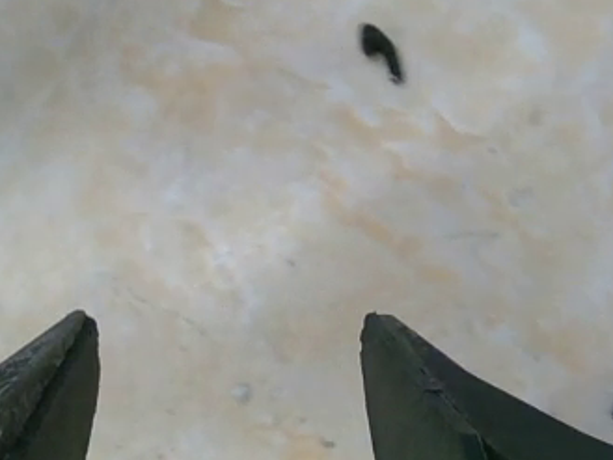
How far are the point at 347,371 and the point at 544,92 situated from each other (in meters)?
0.150

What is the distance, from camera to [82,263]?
0.361m

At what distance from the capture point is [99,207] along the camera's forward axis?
37.0 centimetres

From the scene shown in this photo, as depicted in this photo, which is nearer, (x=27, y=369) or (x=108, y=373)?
(x=27, y=369)

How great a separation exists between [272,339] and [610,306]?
0.137m

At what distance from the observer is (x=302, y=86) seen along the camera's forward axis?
1.191 ft

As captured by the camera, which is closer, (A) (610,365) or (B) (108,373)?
(A) (610,365)

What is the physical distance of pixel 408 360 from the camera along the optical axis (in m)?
0.116

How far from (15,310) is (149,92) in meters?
0.134

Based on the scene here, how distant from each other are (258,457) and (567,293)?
14.3cm

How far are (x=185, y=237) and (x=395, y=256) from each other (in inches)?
4.02

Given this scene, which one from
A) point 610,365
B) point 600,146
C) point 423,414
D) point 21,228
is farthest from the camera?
point 21,228

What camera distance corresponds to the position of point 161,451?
317 millimetres

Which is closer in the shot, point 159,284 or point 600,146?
point 600,146

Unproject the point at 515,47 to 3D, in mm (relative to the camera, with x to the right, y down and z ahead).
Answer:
(95, -83, 341)

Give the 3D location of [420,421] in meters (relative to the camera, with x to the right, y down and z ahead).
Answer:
(0.016, 0.027, 0.103)

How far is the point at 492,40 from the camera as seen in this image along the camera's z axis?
0.345 metres

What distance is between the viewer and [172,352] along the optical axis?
1.088 feet

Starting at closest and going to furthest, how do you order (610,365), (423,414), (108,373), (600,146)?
(423,414) → (610,365) → (600,146) → (108,373)

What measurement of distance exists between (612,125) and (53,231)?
0.270m

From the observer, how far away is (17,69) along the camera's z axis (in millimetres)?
419

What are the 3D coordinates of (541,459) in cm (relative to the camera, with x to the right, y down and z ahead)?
(2.4, 2.4, 7.8)

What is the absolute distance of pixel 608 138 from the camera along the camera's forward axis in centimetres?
31.5
